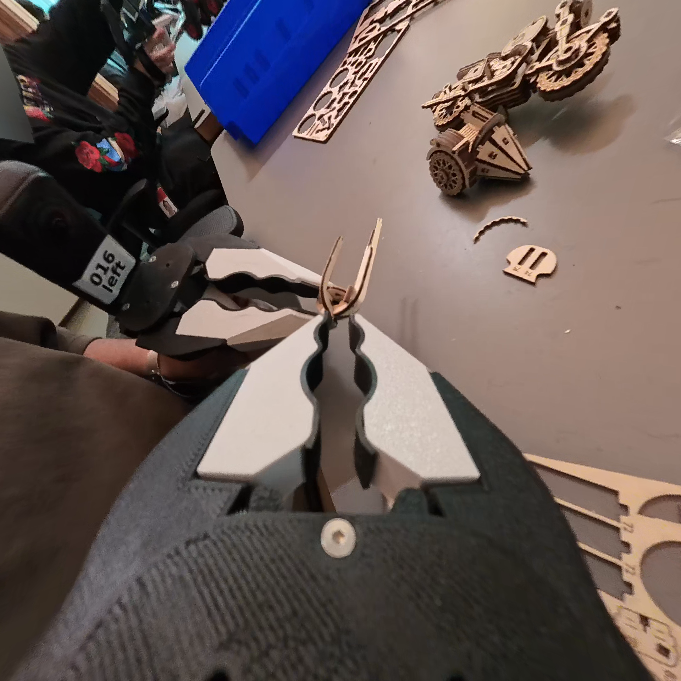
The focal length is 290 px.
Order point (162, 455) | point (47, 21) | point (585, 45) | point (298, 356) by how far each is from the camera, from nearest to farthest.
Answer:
point (162, 455)
point (298, 356)
point (585, 45)
point (47, 21)

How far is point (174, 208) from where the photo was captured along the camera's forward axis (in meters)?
0.928

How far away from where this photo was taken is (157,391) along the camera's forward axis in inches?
10.19

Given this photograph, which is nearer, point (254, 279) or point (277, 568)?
point (277, 568)

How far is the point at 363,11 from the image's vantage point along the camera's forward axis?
1.359 ft

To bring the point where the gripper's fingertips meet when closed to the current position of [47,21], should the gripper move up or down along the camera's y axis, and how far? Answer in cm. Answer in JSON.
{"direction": "up", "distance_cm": 76.3}

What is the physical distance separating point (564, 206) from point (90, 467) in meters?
0.348

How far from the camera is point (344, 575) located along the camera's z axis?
4.5cm

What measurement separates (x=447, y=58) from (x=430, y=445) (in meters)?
0.386

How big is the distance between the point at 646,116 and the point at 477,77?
0.362 ft

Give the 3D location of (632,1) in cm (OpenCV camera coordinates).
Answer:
(20.3, -23.5, 19.8)

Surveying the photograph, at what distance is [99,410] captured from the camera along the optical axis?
217mm

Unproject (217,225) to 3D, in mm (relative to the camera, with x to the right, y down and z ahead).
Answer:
(-148, -139, 345)

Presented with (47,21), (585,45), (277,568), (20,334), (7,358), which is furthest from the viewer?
(47,21)

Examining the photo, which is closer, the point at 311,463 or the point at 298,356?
the point at 311,463

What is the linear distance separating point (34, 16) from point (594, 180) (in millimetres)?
2068

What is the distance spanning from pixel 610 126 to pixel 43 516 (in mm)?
407

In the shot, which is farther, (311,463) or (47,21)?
(47,21)

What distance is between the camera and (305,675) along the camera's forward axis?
37 millimetres

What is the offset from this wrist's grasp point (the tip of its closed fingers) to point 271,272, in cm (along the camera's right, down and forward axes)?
(-4.1, -2.7, 1.9)

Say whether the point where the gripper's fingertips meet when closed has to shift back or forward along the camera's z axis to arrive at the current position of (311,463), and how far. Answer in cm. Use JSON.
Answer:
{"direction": "back", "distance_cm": 7.9}

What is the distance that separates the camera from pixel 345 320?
250mm

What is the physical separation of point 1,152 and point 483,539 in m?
1.247

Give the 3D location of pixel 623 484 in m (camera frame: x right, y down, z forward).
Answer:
(0.125, 0.063, 0.126)

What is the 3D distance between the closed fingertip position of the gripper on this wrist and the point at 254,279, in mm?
65

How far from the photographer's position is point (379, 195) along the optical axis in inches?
10.89

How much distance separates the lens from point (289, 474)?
0.069m
